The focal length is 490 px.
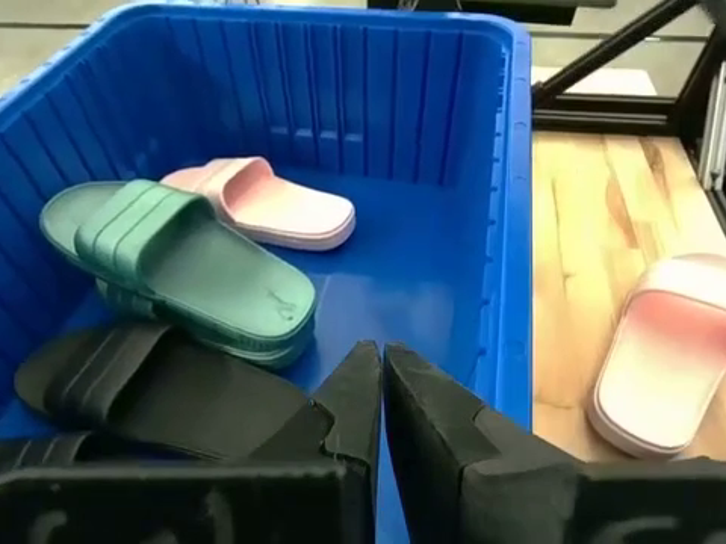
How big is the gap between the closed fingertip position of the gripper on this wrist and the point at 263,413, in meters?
0.312

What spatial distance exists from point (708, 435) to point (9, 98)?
65.2cm

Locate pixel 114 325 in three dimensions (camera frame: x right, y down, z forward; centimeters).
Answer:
(-22.2, 4.8, 42.3)

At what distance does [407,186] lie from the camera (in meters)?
0.601

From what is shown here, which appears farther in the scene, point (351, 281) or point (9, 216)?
point (351, 281)

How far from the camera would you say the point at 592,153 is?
0.665 metres

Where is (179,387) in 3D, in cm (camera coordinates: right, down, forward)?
(-15.6, 9.8, 40.6)

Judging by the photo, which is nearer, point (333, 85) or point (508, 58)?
point (508, 58)

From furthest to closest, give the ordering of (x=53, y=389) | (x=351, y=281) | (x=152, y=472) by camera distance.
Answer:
(x=351, y=281)
(x=53, y=389)
(x=152, y=472)

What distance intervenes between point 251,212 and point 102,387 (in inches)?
9.99

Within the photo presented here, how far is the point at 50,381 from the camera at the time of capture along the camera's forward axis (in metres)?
0.405

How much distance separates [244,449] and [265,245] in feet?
0.797

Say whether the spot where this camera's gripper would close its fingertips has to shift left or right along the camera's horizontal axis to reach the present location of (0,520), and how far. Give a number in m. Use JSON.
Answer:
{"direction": "left", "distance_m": 0.031}

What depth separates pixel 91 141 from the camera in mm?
488

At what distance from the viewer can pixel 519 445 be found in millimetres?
63

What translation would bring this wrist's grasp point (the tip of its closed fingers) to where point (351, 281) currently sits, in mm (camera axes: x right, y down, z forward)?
(-17, -10, 405)

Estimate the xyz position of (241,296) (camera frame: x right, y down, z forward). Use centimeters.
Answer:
(-10.7, 2.2, 42.2)

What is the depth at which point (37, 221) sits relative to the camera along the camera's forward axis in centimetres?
43.2

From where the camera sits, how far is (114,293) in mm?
455

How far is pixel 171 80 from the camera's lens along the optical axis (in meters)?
0.572

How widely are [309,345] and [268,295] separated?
71 mm

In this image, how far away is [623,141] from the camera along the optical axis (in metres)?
0.680

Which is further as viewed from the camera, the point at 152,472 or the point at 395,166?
the point at 395,166

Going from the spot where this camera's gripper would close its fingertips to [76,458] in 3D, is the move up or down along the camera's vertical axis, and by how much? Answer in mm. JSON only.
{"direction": "down", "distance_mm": 115}

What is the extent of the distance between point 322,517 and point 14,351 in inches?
19.89

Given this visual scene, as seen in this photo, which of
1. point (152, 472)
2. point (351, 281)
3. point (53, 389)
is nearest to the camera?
point (152, 472)

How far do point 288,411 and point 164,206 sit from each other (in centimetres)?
20.1
